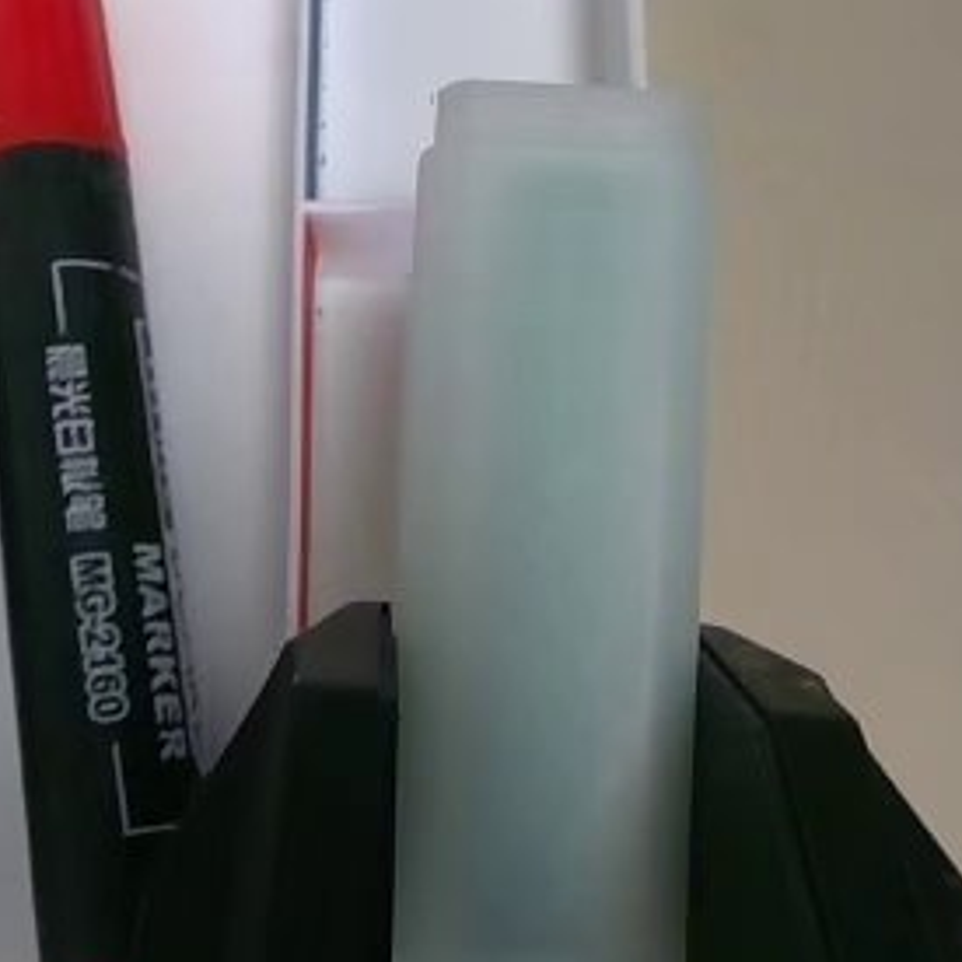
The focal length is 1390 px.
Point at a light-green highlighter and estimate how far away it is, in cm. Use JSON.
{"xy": [540, 575], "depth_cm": 10.6}
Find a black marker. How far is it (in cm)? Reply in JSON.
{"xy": [92, 613], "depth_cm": 13.6}
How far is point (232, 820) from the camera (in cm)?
9.1
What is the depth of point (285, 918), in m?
0.08
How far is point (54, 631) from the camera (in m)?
0.14
